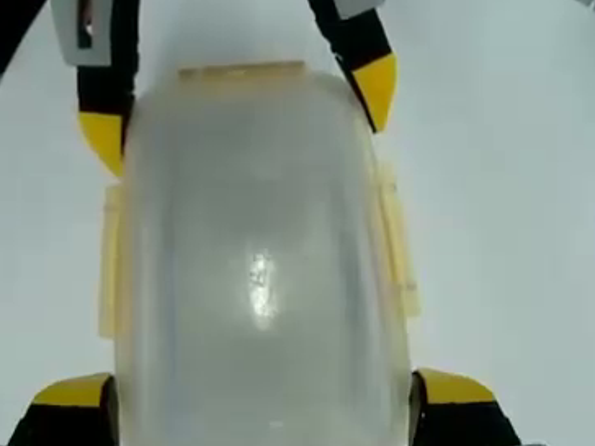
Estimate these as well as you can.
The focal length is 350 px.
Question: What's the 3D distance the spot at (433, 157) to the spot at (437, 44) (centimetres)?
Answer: Roughly 13 cm

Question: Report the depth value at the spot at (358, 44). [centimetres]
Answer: Roughly 12 cm

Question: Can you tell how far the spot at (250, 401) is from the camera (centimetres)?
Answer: Roughly 11 cm

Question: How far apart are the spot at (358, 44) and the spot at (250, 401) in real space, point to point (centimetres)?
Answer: Roughly 14 cm

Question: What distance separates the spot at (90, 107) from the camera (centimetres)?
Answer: Roughly 12 cm

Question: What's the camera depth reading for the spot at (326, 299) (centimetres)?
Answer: Roughly 13 cm

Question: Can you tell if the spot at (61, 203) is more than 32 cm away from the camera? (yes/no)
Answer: No

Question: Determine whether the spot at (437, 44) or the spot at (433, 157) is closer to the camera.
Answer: The spot at (433, 157)

